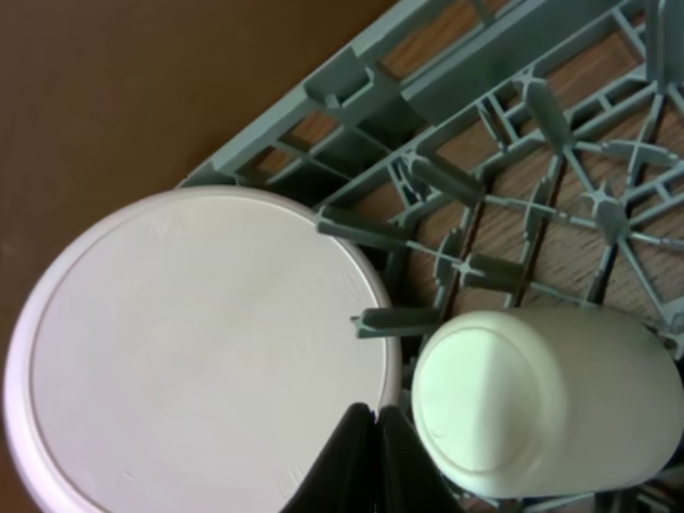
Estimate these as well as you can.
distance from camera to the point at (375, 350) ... 0.239 m
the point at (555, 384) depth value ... 0.142 m
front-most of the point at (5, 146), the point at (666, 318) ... the point at (666, 318)
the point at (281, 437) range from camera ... 0.216 m
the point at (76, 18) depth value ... 0.236 m
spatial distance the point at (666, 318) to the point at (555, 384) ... 0.108 m
